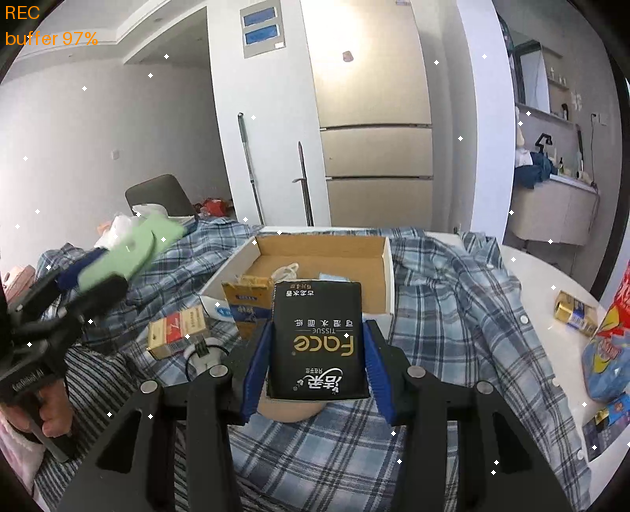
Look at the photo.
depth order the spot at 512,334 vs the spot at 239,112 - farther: spot at 239,112
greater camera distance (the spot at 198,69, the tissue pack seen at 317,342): spot at 198,69
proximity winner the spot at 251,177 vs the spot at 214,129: spot at 251,177
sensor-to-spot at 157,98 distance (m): 1.98
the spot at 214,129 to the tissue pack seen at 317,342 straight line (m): 3.83
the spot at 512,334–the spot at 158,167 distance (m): 3.16
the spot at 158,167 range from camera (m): 2.27
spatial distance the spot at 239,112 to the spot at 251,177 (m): 0.53
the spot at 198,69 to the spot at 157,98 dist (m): 0.95
